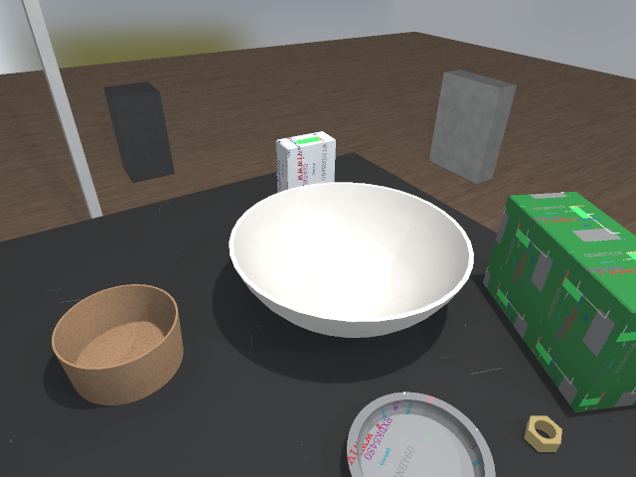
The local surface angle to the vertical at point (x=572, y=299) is 0 deg.
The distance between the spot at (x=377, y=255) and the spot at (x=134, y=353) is 19.6 cm.
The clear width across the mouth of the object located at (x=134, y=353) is 6.7 cm.
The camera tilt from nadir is 56 deg.
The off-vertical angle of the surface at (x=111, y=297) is 3 deg.
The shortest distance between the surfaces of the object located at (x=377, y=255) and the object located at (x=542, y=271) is 2.6 cm.
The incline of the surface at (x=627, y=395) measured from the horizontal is 90 deg.
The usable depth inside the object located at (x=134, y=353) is 3.1 cm.
